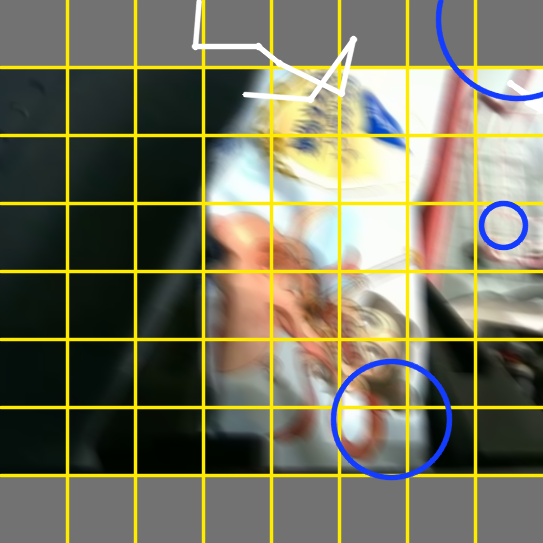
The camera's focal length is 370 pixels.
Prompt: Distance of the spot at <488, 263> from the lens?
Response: roughly 1.134 m

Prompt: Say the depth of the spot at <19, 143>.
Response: roughly 0.277 m

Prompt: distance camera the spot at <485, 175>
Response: roughly 1.243 m

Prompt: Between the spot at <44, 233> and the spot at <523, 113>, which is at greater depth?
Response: the spot at <523, 113>

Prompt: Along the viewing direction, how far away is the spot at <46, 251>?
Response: roughly 0.247 m

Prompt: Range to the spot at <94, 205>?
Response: roughly 0.260 m

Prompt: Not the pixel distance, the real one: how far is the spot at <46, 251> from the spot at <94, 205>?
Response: roughly 0.043 m

